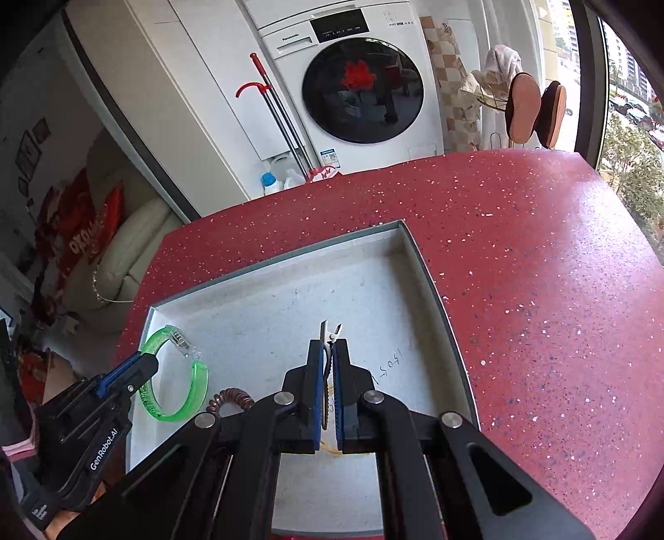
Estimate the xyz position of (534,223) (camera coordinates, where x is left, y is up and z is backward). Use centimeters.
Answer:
(-20.9, 6.0, -18.6)

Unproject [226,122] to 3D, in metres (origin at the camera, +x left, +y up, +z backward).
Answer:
(0.416, 0.682, -0.867)

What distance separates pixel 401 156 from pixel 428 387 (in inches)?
45.83

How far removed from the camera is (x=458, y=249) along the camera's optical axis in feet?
0.667

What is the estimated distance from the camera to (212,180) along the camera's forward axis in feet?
2.858

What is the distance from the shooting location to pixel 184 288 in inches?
12.28

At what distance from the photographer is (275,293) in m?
0.242

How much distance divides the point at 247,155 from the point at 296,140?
270mm

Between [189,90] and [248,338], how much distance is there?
3.004 ft

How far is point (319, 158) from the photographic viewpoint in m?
1.099

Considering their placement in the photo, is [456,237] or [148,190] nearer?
[456,237]

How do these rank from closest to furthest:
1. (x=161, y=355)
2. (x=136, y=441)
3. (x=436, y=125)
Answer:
1. (x=136, y=441)
2. (x=161, y=355)
3. (x=436, y=125)

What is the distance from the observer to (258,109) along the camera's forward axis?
0.903m

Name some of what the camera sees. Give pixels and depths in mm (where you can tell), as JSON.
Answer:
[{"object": "red speckled table", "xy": [539, 249], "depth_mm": 171}, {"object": "metal hair clip", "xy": [323, 333]}]

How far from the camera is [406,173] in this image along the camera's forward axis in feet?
0.944

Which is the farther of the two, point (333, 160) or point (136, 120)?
point (333, 160)

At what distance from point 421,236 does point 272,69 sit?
3.271ft

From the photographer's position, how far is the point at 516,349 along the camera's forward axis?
0.141 meters
